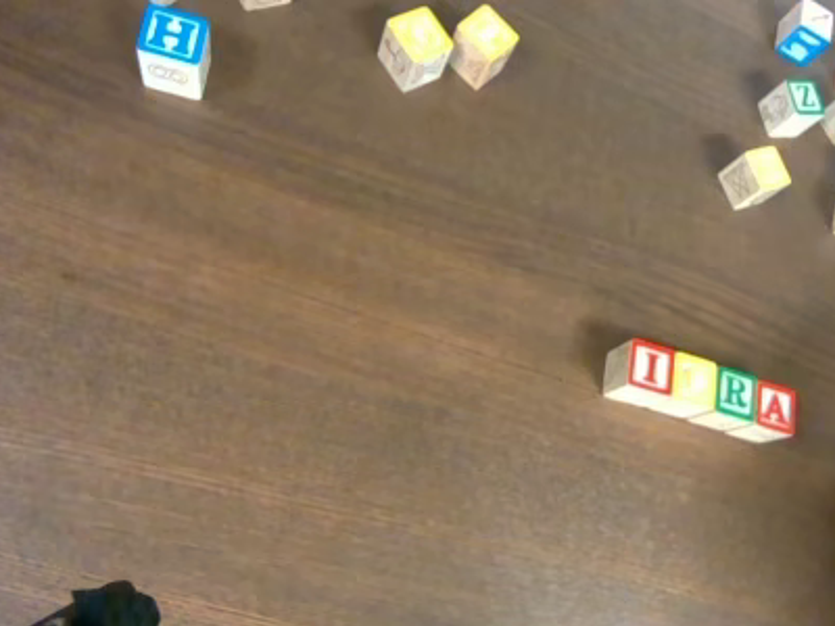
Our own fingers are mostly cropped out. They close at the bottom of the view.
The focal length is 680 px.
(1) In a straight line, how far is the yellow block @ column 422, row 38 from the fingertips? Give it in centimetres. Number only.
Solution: 38.3
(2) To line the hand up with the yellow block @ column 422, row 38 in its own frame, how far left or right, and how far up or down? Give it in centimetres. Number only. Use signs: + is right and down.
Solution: -4.2, -7.6
